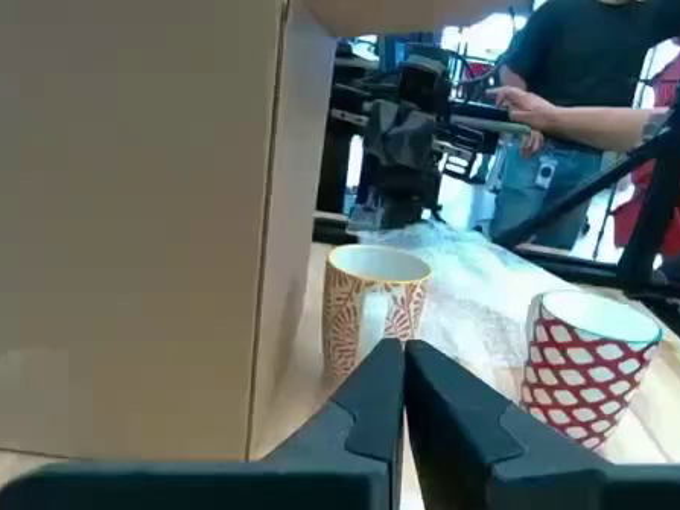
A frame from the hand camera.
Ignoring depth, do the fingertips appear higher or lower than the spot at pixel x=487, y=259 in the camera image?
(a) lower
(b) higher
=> (a) lower
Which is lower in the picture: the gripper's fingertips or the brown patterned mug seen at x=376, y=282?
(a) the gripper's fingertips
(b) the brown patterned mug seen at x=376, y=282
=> (a) the gripper's fingertips
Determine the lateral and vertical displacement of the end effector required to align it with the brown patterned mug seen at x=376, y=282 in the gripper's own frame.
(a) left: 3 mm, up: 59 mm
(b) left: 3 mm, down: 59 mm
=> (b) left: 3 mm, down: 59 mm
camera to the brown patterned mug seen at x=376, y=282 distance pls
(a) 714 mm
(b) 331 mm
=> (b) 331 mm
